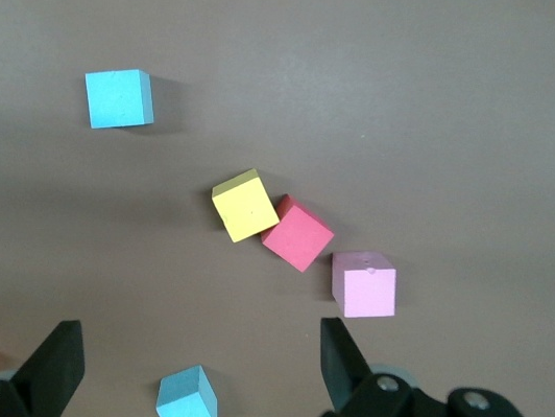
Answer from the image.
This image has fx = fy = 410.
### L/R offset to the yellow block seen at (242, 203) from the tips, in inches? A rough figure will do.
Estimate: 1in right.

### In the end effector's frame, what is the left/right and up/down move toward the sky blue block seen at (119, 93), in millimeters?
Move 105mm left and 116mm up.

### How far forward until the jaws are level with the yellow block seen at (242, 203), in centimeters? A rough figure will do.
Looks like 29cm.

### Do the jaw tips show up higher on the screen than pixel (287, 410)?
Yes.

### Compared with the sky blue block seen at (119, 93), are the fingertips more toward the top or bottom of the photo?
The fingertips are nearer the bottom of the photo than the sky blue block seen at (119, 93).

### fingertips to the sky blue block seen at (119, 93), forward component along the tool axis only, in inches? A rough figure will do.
That'd be 11in.

